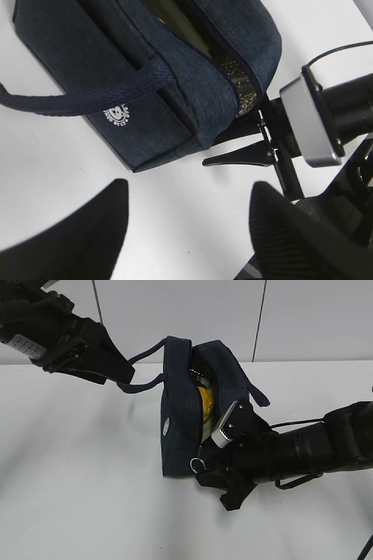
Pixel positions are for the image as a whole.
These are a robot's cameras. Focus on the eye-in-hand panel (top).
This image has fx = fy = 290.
<question>Please give the horizontal and the vertical move that line up the jaws with the cucumber seen at (x=174, y=20). Measure in millimetres. Roughly is fine.</question>
<answer>left by 16 mm and up by 72 mm</answer>
<question>Would the cucumber seen at (x=174, y=20) remain out ahead of the end effector after it moves 500 mm forward?</question>
<answer>no</answer>
